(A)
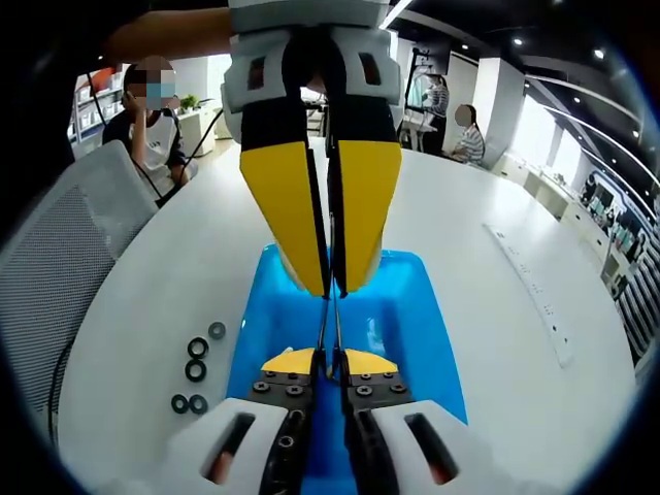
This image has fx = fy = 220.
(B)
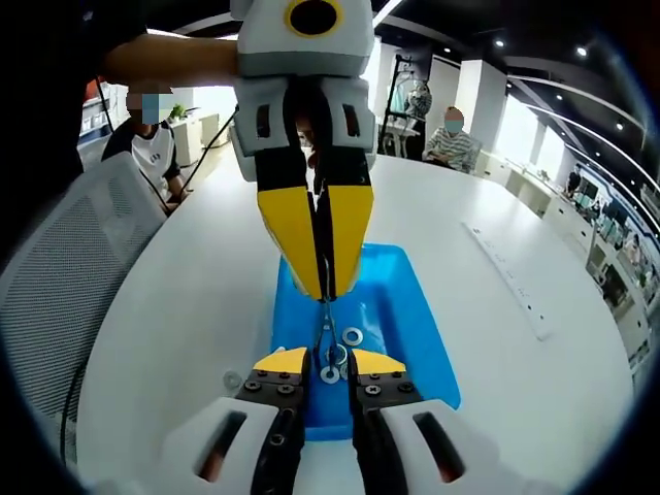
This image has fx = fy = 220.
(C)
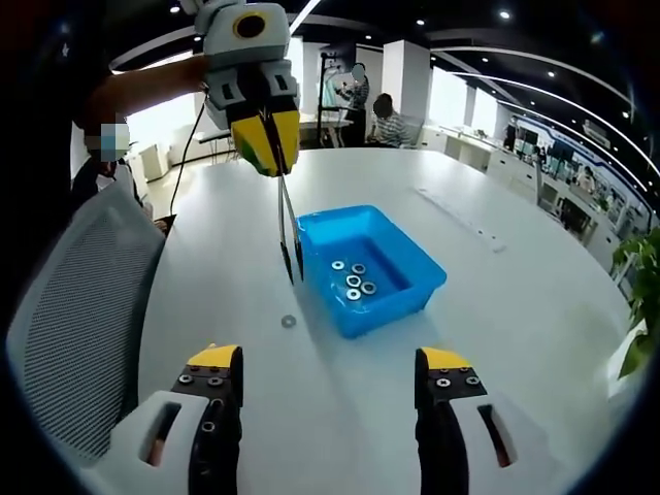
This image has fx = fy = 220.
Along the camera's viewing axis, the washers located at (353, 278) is 10.5 inches out.
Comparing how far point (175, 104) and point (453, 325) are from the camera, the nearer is point (453, 325).
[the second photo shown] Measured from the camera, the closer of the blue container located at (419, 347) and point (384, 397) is point (384, 397).
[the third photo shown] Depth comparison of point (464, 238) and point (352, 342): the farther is point (464, 238).
